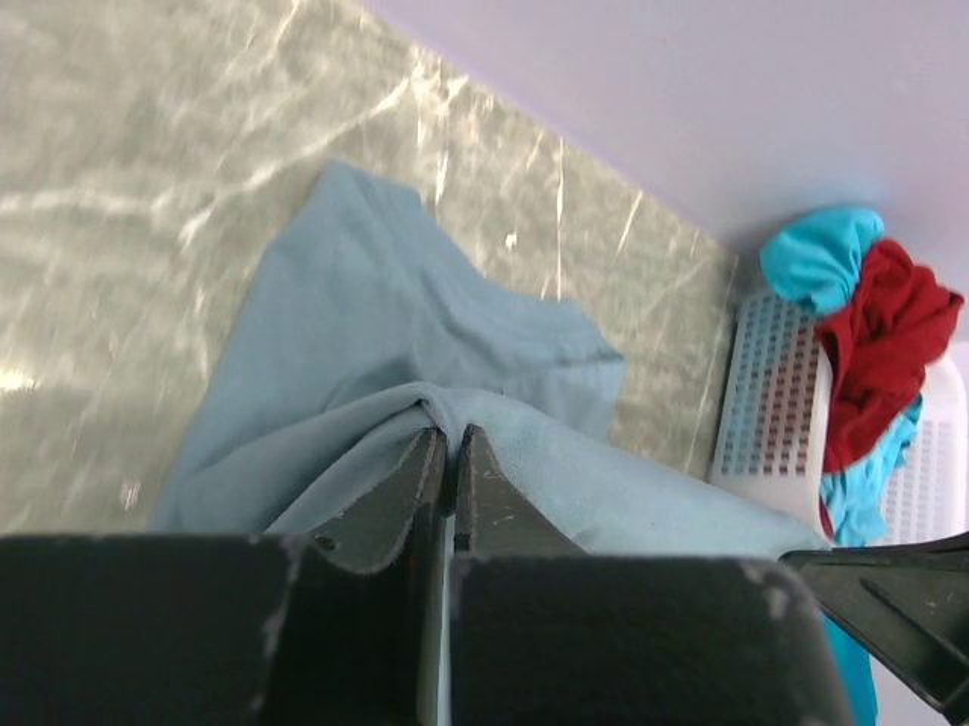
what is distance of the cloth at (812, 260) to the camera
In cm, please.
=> approx. 44.9cm
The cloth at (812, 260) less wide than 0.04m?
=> nope
